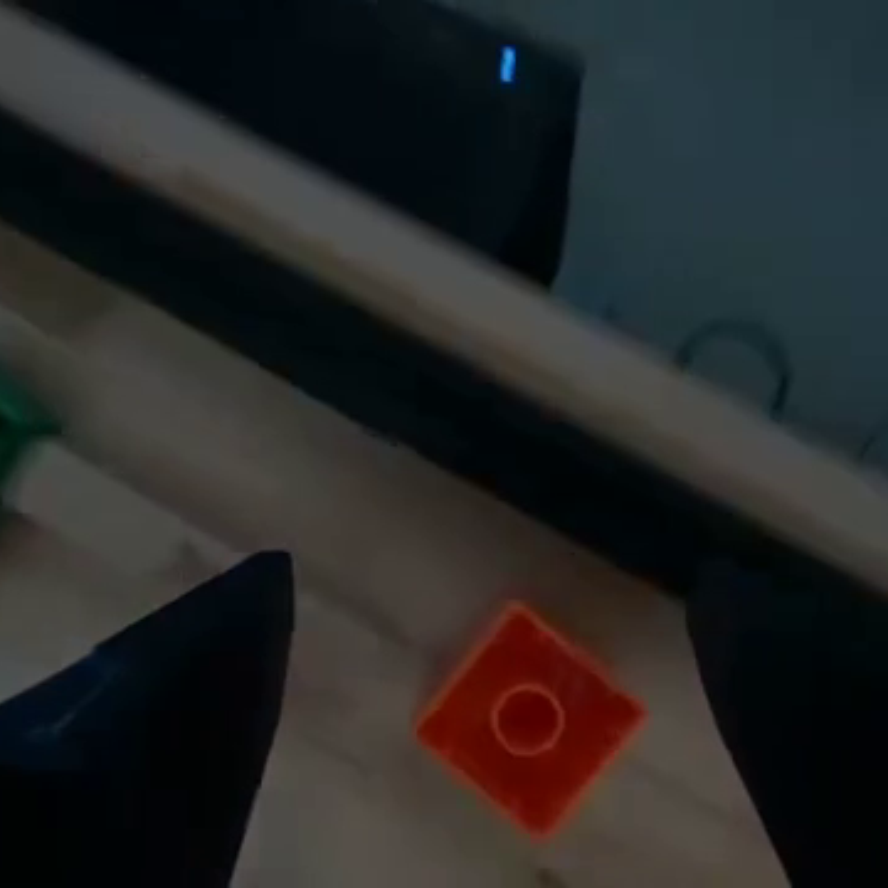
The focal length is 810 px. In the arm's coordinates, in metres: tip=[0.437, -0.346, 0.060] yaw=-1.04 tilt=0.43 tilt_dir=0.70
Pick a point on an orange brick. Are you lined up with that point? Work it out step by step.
Orange brick: pixel (529, 719)
Spot straight below the gripper: (498, 556)
Offset right in the image ≈ 0.005 m
Offset up in the image ≈ -0.029 m
Image right, in the arm's axes = (cos(yaw), sin(yaw)) = (cos(-1.04), sin(-1.04)) = (0.506, -0.862)
Image up, in the arm's axes = (-sin(yaw), cos(yaw)) = (0.862, 0.506)
Move = offset right × image right + offset up × image up = 0.005 × (0.506, -0.862) + (-0.029) × (0.862, 0.506) = (-0.022, -0.019) m
New position = tip + move = (0.437, -0.346) + (-0.022, -0.019) = (0.415, -0.365) m
Distance to move = √((-0.022)² + (-0.019)²) = 0.029 m
Lined up (within 0.02 m)? 0.029 ≥ 0.02, so no
